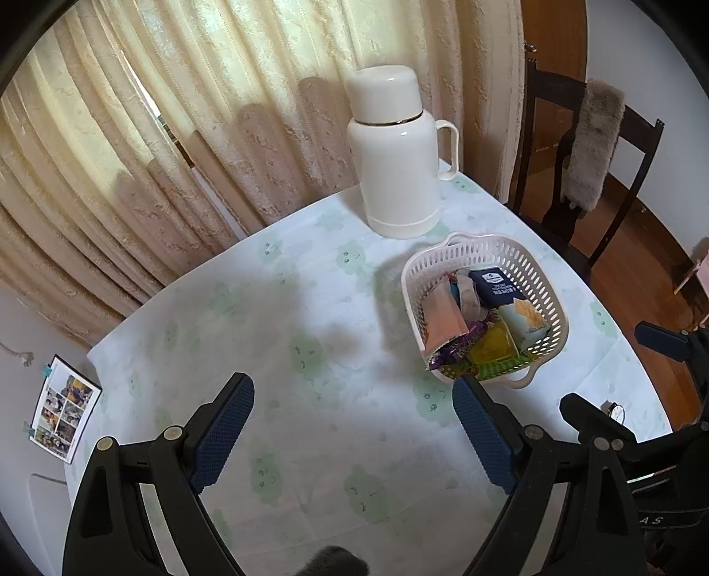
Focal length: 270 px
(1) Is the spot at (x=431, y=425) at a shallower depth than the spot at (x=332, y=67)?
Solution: yes
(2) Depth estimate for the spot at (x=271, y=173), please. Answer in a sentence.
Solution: In camera coordinates, the spot at (x=271, y=173) has a depth of 840 mm.
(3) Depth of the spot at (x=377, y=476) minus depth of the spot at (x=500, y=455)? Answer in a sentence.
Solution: The difference in camera distance, the spot at (x=377, y=476) minus the spot at (x=500, y=455), is 180 mm.
